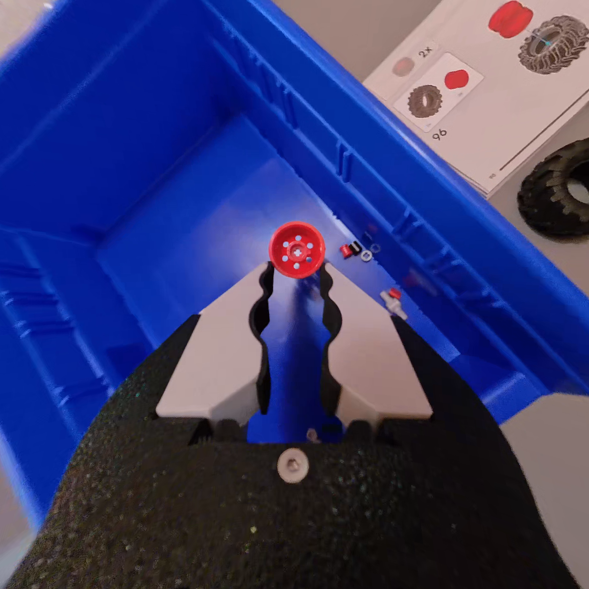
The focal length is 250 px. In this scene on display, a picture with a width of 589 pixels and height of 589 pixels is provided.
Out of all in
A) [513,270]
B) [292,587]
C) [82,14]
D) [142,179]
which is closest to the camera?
[292,587]

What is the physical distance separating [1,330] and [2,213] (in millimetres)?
91

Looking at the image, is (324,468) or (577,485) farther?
(577,485)

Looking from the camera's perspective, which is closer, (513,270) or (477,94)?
(513,270)

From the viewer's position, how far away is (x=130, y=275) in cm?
22.2

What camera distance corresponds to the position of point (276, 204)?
20.1 cm

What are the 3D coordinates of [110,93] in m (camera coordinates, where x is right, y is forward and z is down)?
(-0.115, 0.157, -0.126)

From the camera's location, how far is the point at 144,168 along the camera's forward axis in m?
0.206

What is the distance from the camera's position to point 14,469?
0.110 m

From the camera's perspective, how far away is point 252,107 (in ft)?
0.614

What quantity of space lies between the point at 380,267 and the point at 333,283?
0.274ft

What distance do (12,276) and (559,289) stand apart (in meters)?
0.274

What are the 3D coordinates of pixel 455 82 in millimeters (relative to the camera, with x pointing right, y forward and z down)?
(117, 181, -154)

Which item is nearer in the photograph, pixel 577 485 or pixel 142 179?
pixel 577 485

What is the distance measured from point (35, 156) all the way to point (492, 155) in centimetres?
30.1

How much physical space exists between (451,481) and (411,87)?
9.57 inches

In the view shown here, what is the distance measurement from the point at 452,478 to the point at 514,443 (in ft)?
0.551

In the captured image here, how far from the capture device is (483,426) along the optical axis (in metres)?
0.061

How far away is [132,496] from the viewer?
4.6 centimetres

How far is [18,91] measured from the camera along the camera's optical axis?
0.134 metres

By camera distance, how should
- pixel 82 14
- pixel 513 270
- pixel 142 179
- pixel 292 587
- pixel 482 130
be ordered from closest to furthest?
pixel 292 587 < pixel 513 270 < pixel 82 14 < pixel 482 130 < pixel 142 179

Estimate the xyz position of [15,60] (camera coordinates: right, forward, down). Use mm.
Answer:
(-140, 126, -118)

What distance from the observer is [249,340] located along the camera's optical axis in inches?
3.33
